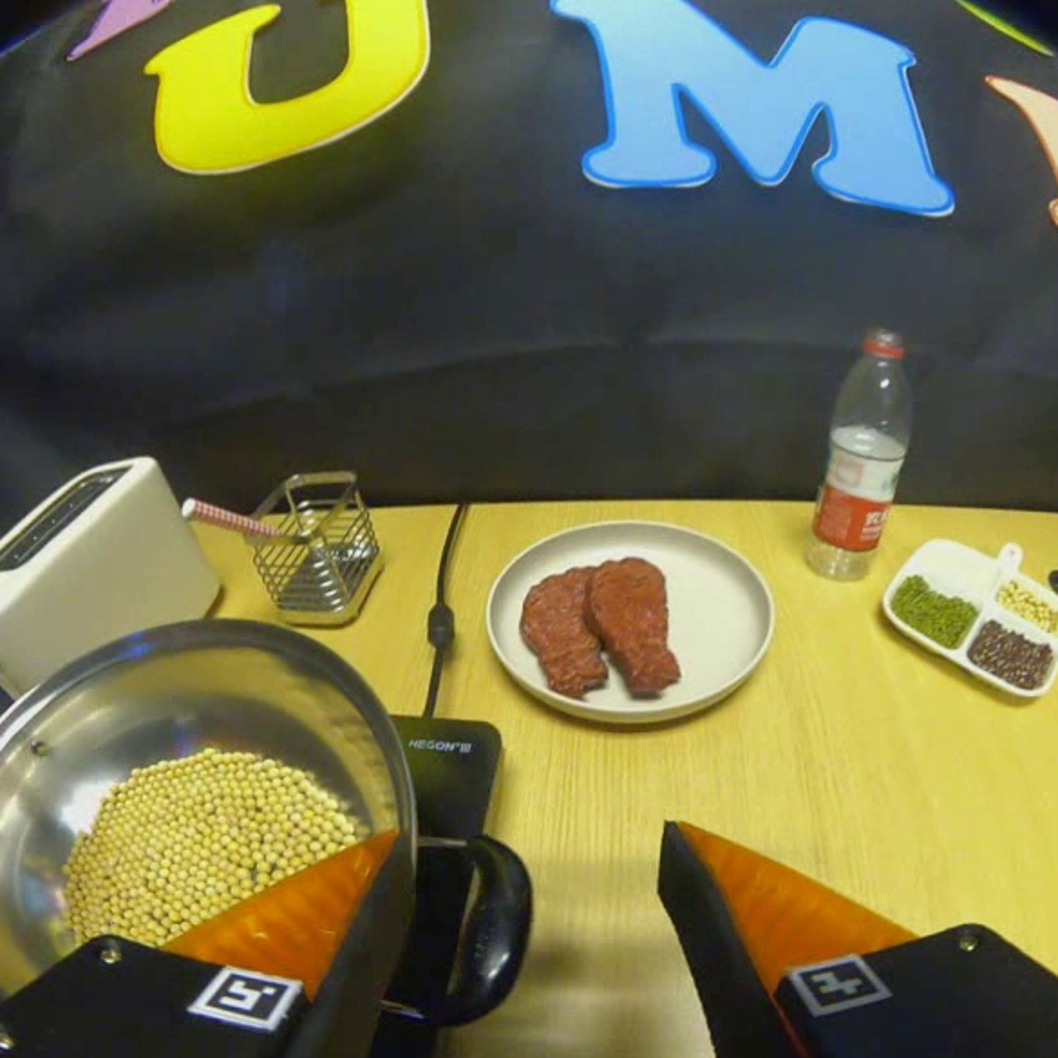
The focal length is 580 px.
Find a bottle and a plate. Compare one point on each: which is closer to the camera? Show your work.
Bottle: pixel (874, 393), depth: about 34.3 cm
Plate: pixel (722, 604), depth: about 43.1 cm
Compare the depths: 34.3 < 43.1
Closer: bottle
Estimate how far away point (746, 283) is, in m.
0.407
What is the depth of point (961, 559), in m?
0.411
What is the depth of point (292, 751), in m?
0.232
